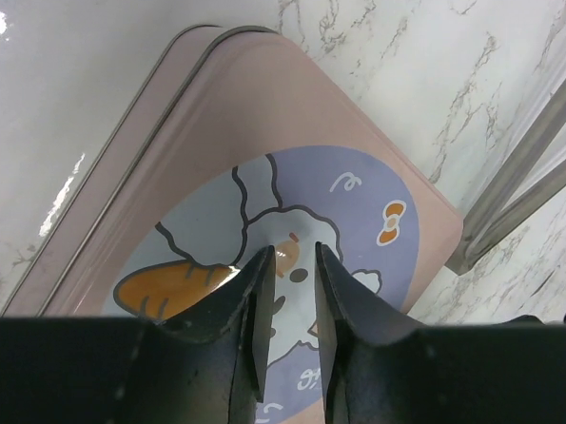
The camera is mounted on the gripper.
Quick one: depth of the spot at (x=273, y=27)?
17.3 centimeters
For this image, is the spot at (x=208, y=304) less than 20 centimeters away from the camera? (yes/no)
yes
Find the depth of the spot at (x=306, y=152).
13.8 centimeters
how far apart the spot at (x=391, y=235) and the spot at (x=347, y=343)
11.7 centimeters
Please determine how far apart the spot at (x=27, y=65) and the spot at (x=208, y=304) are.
11.6 centimeters
